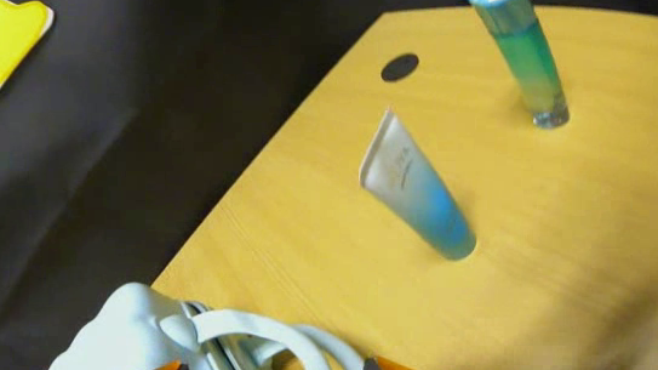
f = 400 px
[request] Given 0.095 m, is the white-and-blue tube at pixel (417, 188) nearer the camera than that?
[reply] Nope
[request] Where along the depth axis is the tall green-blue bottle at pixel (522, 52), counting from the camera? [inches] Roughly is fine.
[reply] About 9 in
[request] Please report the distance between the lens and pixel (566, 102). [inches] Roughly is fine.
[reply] About 11 in
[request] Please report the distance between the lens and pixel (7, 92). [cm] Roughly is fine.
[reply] About 31 cm
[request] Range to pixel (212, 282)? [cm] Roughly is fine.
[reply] About 42 cm
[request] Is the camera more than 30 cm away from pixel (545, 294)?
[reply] Nope
